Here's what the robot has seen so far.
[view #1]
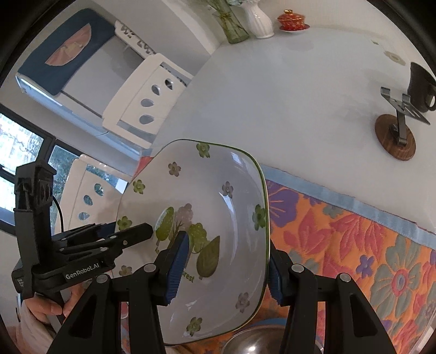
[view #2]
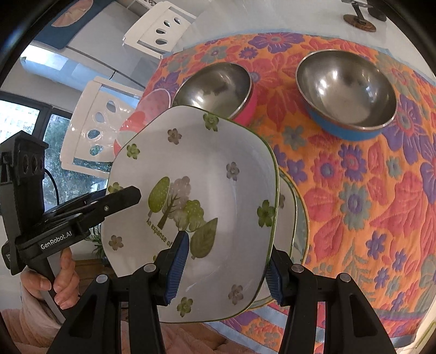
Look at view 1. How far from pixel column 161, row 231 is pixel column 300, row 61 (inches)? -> 18.8 inches
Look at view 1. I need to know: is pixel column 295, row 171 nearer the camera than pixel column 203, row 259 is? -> no
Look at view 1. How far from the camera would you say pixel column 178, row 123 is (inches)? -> 17.0 inches
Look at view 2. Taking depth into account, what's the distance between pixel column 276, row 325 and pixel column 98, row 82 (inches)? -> 33.6 inches
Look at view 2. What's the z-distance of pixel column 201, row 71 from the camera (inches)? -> 8.6 inches
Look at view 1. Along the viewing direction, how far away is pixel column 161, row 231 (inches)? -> 7.3 inches
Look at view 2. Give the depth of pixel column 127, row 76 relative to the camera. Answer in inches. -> 29.7 inches
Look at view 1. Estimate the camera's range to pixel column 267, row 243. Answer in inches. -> 3.9 inches
